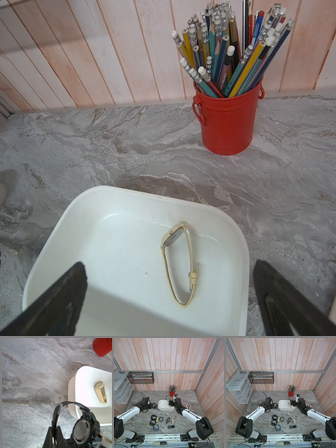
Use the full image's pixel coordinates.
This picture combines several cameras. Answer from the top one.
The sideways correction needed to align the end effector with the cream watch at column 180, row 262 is 0.9 cm right.
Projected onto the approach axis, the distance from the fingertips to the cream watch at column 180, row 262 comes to 11.3 cm.
